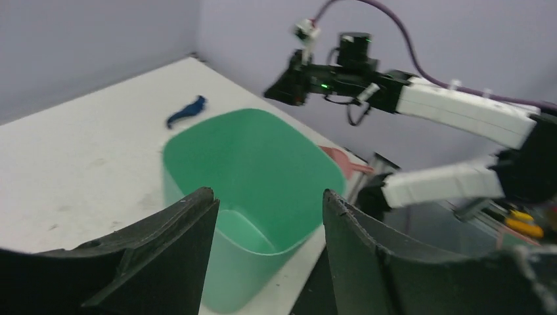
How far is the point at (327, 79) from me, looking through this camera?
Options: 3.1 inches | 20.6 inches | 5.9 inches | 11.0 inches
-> 20.6 inches
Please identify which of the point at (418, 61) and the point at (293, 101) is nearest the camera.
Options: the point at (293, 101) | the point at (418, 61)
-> the point at (293, 101)
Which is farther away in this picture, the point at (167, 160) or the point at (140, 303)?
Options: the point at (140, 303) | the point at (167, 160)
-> the point at (167, 160)
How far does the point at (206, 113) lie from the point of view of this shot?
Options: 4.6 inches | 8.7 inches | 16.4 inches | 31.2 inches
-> 31.2 inches
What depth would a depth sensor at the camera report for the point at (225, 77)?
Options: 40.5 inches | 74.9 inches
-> 40.5 inches
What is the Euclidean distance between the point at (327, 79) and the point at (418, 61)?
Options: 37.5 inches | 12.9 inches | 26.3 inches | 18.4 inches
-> 12.9 inches
